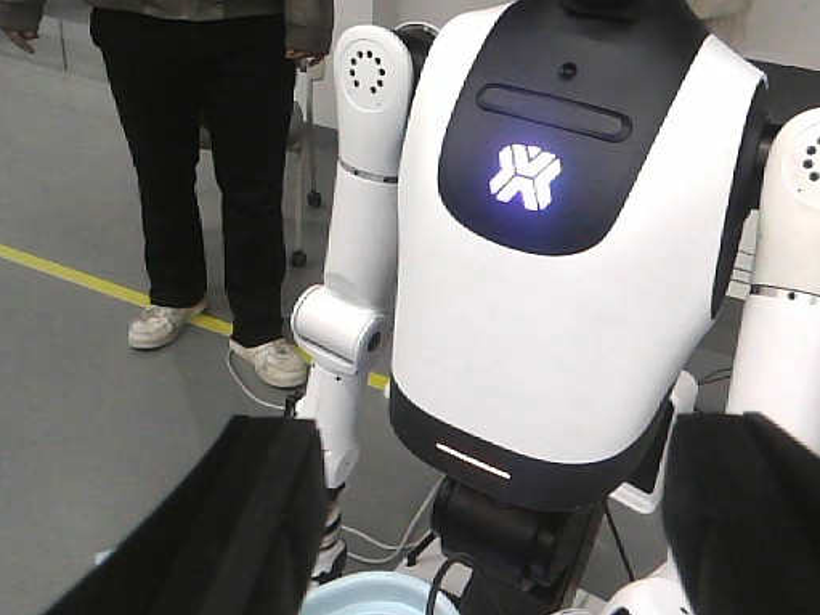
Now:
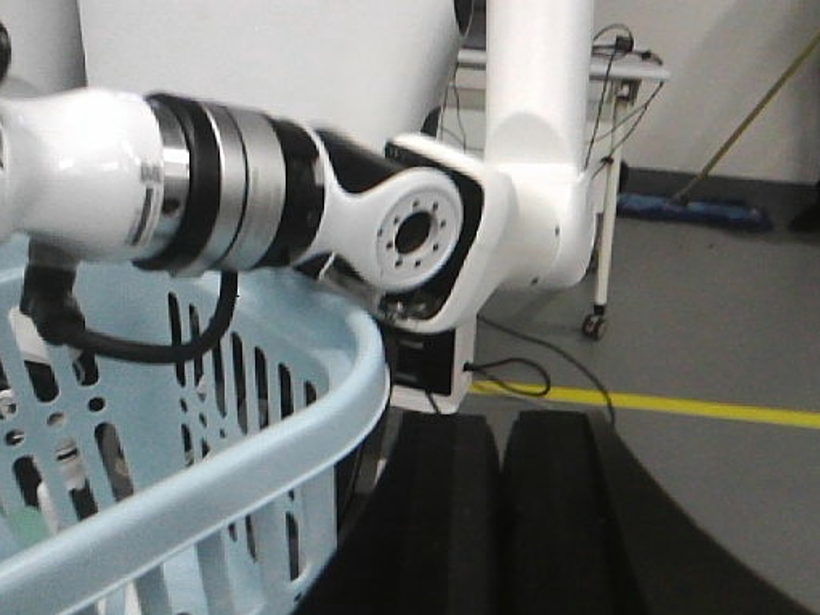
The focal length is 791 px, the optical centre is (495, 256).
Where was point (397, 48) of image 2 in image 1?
[651, 353]
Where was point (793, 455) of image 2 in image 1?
out of view
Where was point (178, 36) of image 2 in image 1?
[472, 320]
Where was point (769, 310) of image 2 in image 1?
out of view
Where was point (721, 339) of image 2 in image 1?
out of view
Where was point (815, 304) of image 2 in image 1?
out of view
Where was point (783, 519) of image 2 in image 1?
out of view
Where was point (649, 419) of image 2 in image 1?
out of view
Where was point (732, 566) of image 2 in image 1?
on the gripper
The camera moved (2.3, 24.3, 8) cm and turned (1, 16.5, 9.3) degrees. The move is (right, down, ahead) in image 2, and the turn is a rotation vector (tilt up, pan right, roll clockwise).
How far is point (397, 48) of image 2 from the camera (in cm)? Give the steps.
In image 1: (651, 353)
Lens distortion: small
Without the rotation = (651, 353) rotated by (-1, -16.5, -9.3) degrees = (437, 358)
Shift in y = 358 - 48 = 310 px
Pixels from centre = 358 - 256 = 102 px
Depth = (focal length * move down - pixels from centre * move ahead) / shift = (791 * 24.3 - 102 * 8) / 310 = (19221.3 - 816) / 310 = 18405.3 / 310 = 59.4 cm
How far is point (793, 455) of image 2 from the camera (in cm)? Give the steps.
In image 1: out of view, so can't triangulate
Depth ≈ 183.7 cm
